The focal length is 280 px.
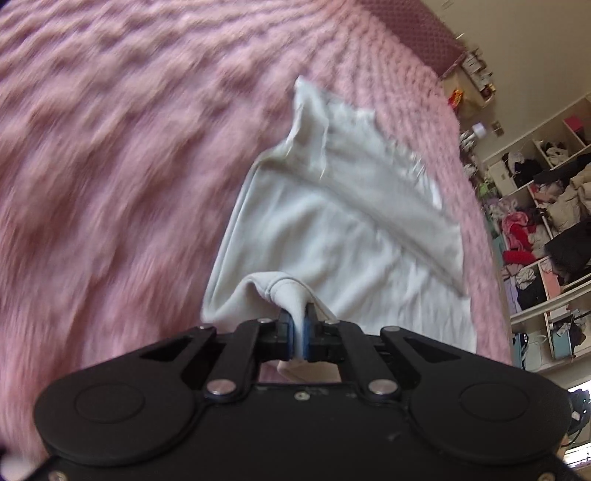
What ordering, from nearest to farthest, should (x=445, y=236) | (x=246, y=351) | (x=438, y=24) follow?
(x=246, y=351) < (x=445, y=236) < (x=438, y=24)

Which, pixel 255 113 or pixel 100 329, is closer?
pixel 100 329

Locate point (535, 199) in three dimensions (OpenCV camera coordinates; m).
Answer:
(2.033, -0.384, 1.787)

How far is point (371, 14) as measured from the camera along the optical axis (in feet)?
4.179

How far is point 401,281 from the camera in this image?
0.323 meters

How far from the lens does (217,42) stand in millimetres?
333

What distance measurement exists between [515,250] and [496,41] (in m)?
1.750

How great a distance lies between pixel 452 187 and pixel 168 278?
786 mm

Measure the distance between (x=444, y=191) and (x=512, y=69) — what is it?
216.2 cm

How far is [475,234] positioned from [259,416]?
2.621 ft

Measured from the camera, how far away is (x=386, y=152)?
47.4 centimetres

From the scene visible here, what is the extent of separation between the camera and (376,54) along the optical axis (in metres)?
1.124

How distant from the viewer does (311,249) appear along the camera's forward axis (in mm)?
254

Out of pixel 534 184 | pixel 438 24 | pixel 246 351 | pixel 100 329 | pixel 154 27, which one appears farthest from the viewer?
pixel 534 184

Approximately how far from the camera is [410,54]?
1.362m

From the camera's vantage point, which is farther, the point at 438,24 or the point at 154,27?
the point at 438,24

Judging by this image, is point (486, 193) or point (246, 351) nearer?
point (246, 351)

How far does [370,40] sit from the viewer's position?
3.806ft

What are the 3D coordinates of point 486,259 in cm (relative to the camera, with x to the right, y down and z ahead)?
(50.5, 4.6, 64.8)

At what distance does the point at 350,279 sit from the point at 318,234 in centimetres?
5.4

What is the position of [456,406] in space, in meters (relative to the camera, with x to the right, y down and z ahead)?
(0.035, 0.037, 0.048)

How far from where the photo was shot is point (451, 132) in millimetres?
1265

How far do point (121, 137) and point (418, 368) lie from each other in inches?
9.72
